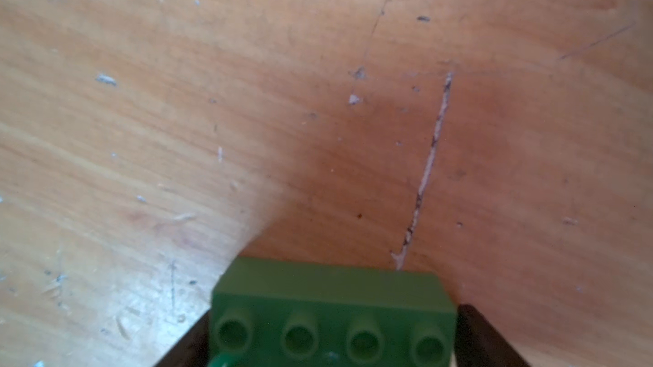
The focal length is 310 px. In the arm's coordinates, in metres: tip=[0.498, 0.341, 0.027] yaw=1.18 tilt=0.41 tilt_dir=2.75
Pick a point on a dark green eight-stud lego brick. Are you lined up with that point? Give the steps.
Dark green eight-stud lego brick: at (333, 337)
Going straight down, the gripper lands at: (344, 325)
Error right in the picture ≈ -0.003 m
Error up in the picture ≈ 0.009 m, ignoring height (the point only appears below the landing spot because of the viewpoint)
Picture right, in the arm's axes = (cos(yaw), sin(yaw)) = (cos(1.18), sin(1.18)) = (0.381, 0.925)
Picture up, in the arm's axes = (-sin(yaw), cos(yaw)) = (-0.925, 0.381)
Move = error right × picture right + error up × picture up = -0.003 × (0.381, 0.925) + 0.009 × (-0.925, 0.381) = (-0.009, 0.001) m
Goal = tip + move = (0.498, 0.341) + (-0.009, 0.001) = (0.489, 0.342) m
Distance to move = √((-0.009)² + 0.001²) = 0.009 m
Lined up (within 0.02 m)? 0.009 < 0.02, so yes
